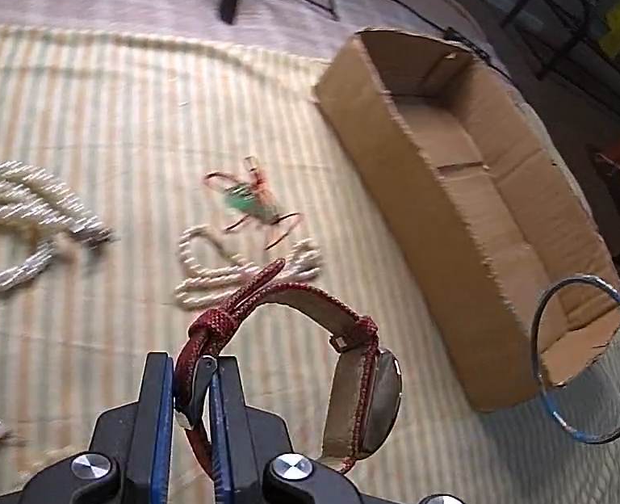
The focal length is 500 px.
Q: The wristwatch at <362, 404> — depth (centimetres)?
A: around 13.0 centimetres
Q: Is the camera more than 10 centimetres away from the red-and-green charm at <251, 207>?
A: yep
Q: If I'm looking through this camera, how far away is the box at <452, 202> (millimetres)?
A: around 270 millimetres
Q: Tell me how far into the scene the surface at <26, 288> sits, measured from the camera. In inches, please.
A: around 7.8 inches
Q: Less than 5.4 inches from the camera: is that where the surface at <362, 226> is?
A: nope
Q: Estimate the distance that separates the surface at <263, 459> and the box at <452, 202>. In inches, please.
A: around 8.5 inches
